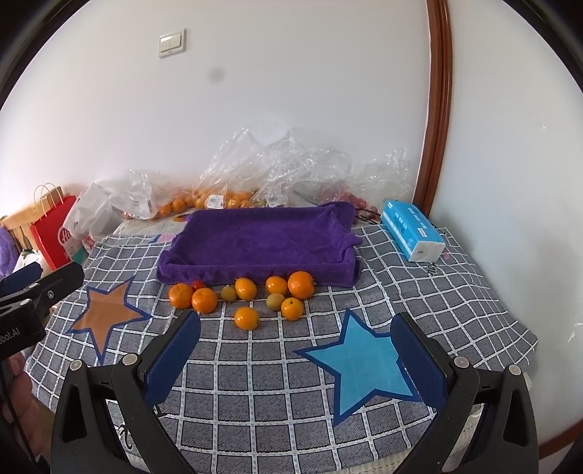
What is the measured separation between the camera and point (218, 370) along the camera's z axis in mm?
237

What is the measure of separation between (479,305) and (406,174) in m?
0.387

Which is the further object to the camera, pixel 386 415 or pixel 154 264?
pixel 154 264

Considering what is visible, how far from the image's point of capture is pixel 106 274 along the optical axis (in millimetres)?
359

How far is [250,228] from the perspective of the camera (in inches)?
19.76

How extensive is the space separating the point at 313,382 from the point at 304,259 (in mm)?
231

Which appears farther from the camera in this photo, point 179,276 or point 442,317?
point 179,276

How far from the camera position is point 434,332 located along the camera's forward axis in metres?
0.276

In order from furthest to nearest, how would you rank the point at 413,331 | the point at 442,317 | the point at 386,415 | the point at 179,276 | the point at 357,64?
1. the point at 357,64
2. the point at 179,276
3. the point at 442,317
4. the point at 386,415
5. the point at 413,331

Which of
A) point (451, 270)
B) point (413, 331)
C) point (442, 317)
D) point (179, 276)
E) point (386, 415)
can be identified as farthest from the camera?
point (451, 270)

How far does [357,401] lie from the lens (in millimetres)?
214

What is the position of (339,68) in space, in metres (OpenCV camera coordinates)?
(0.119, -0.494, 0.464)

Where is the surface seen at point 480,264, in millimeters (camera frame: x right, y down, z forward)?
(480, 41, 438)

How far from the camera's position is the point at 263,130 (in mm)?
562

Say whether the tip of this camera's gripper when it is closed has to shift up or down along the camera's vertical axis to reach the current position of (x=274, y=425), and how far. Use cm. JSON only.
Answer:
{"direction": "down", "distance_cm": 15.8}

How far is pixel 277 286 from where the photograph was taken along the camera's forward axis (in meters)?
0.340

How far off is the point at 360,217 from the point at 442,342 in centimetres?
35.6

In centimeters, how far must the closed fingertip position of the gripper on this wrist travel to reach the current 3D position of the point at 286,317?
18.8

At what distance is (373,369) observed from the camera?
24.6 cm

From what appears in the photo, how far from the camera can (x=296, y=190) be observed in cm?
53.8

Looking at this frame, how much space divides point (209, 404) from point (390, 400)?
216mm

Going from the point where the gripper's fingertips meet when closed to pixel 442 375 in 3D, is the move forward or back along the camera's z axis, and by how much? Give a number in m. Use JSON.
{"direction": "back", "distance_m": 0.072}

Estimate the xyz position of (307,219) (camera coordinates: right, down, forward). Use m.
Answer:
(0.028, -0.067, 0.520)

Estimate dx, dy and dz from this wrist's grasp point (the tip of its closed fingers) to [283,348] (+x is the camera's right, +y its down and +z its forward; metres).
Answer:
(-0.017, 0.094, 0.143)

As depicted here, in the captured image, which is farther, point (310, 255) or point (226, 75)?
point (226, 75)

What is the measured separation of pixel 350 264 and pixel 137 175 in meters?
0.511

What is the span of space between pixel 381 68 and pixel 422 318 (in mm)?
651
